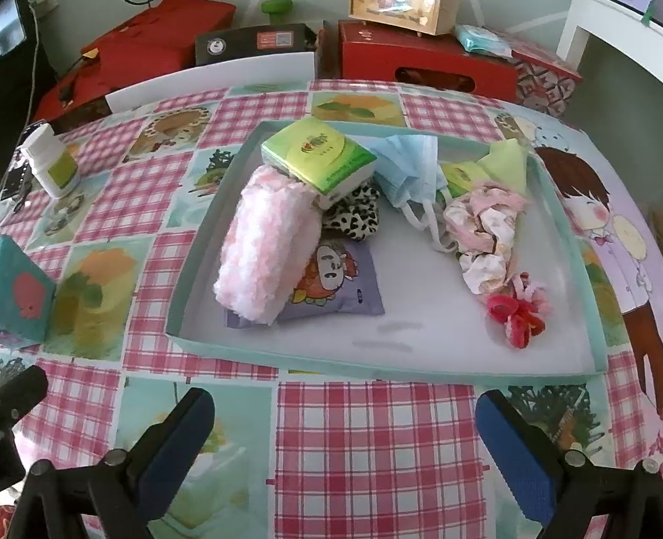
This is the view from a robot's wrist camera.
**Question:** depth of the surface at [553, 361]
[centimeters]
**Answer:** 17.9 centimeters

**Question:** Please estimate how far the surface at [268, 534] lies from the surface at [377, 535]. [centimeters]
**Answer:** 6.1 centimeters

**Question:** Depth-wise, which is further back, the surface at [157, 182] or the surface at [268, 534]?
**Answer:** the surface at [157, 182]

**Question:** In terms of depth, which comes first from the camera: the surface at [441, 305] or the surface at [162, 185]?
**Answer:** the surface at [441, 305]

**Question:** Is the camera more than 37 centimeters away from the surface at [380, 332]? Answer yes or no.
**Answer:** no

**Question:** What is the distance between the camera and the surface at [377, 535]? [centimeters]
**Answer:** 12.5 centimeters

